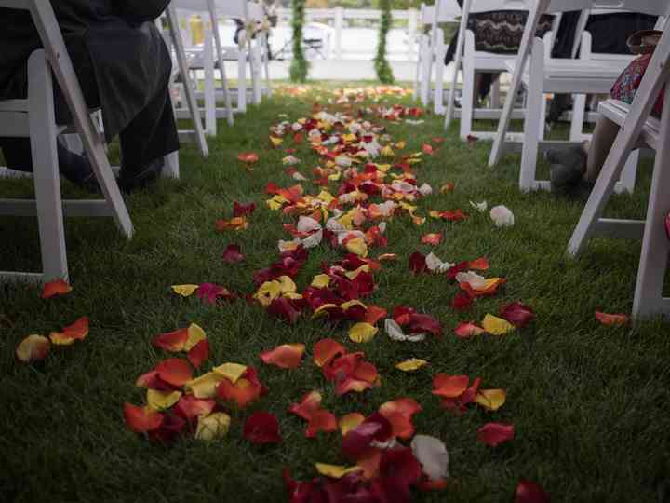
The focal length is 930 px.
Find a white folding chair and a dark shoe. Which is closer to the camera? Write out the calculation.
White folding chair: at (186, 83), depth ~ 277.3 cm
Dark shoe: at (140, 177), depth ~ 246.5 cm
Comparison: 246.5 < 277.3
Closer to the camera: dark shoe
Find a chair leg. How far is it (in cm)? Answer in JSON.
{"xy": [46, 169], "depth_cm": 179.2}
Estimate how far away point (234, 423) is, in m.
1.454
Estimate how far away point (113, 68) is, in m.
1.923
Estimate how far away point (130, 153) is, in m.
2.274
